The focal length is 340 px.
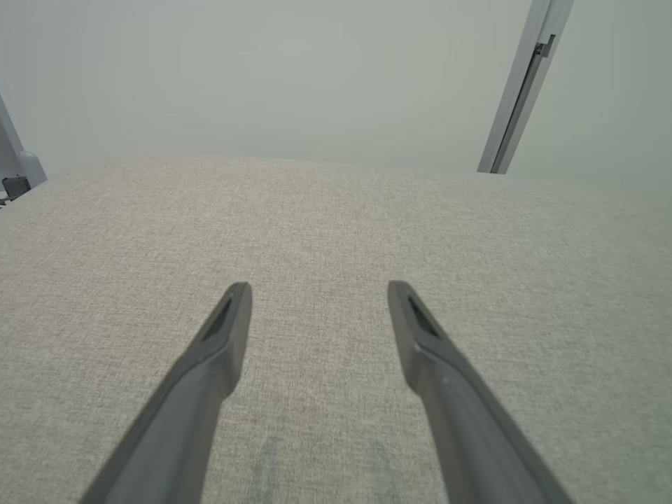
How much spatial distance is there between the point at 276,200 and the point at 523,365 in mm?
226

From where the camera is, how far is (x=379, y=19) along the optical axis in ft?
1.752

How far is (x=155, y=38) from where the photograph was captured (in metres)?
0.548

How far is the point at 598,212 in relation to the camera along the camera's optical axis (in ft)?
1.107

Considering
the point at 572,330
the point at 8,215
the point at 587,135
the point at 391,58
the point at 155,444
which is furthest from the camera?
the point at 587,135

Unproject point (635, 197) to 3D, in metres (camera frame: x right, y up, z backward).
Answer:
(0.338, 0.061, -0.388)

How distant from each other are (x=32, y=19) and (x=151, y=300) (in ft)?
2.102

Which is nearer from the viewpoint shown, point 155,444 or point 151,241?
point 155,444

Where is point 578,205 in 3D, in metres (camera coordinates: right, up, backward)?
(0.243, 0.047, -0.349)

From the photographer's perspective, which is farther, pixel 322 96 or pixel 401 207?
pixel 322 96

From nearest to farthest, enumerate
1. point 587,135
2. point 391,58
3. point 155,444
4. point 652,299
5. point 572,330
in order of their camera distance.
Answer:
point 155,444 → point 572,330 → point 652,299 → point 391,58 → point 587,135

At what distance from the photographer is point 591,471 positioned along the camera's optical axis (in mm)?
151

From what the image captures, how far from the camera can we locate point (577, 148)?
662mm

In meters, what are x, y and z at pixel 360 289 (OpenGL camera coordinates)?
(0.015, -0.024, -0.225)

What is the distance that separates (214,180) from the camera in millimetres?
351

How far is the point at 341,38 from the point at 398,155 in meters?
0.228

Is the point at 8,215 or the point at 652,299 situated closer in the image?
the point at 652,299

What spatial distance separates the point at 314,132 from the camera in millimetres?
641

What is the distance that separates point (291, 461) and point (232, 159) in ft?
1.128

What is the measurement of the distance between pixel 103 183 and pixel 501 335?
1.241ft

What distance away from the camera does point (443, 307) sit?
21.7 cm

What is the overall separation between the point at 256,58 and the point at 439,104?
32.6cm

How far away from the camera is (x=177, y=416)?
0.065m
